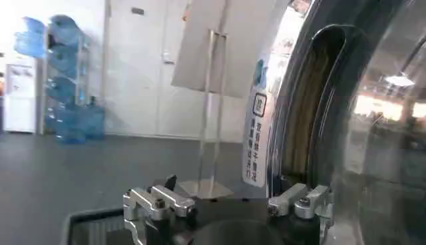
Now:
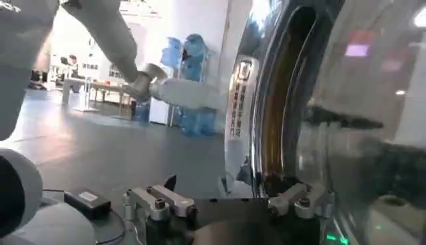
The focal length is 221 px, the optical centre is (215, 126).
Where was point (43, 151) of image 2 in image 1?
out of view
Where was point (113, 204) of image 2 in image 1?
out of view
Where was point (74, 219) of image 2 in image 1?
out of view
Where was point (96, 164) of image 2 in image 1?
out of view
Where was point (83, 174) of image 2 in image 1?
out of view
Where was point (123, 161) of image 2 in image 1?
out of view
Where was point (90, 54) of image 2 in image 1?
out of view
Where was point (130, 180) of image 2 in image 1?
out of view
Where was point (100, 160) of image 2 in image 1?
out of view
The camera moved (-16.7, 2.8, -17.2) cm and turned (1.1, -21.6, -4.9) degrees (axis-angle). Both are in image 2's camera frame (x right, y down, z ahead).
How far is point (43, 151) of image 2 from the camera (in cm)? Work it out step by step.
Match in image 1: out of view, so can't triangulate
Depth by eye ~ 119.6 cm
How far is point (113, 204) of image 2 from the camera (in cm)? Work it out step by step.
Match in image 1: out of view, so can't triangulate
Depth by eye ~ 84.7 cm
